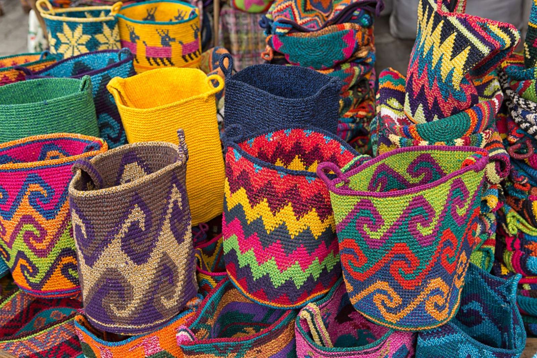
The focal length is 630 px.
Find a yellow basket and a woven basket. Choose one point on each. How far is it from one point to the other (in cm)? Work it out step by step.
Yellow basket: at (171, 113), depth ~ 112.7 cm
Woven basket: at (133, 236), depth ~ 94.2 cm
Offset across the image ~ 20.3 cm
Depth offset = 112.7 - 94.2 = 18.5 cm
Distance = sqrt(offset across the image**2 + depth offset**2) = sqrt(20.3**2 + 18.5**2) = 27.5 cm
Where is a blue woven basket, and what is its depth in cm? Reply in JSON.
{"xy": [280, 97], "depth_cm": 106.3}
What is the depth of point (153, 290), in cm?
98.4
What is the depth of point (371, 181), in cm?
98.2
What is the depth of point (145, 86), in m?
1.252
